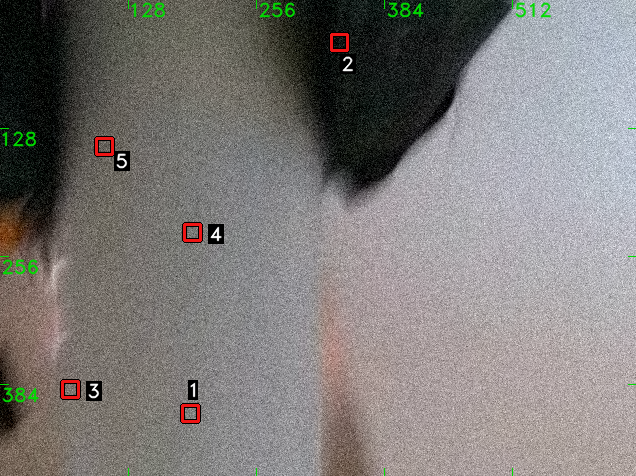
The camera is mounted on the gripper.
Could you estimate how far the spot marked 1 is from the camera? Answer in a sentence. Seen from the camera, the spot marked 1 lies at a depth of 8.3 centimeters.
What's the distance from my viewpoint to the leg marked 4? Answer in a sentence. The photo places the leg marked 4 at a depth of 8.2 centimeters.
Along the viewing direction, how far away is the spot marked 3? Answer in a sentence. The photo places the spot marked 3 at a depth of 8.7 centimeters.
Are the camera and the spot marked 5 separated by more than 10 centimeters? no
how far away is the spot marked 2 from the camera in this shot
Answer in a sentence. In this image, the depth of the spot marked 2 is roughly 8.3 centimeters.
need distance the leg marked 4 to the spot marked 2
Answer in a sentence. The distance separating the leg marked 4 and the spot marked 2 is roughly 2.5 centimeters.
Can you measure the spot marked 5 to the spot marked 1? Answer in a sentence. The spot marked 5 and the spot marked 1 are 2.9 centimeters apart.
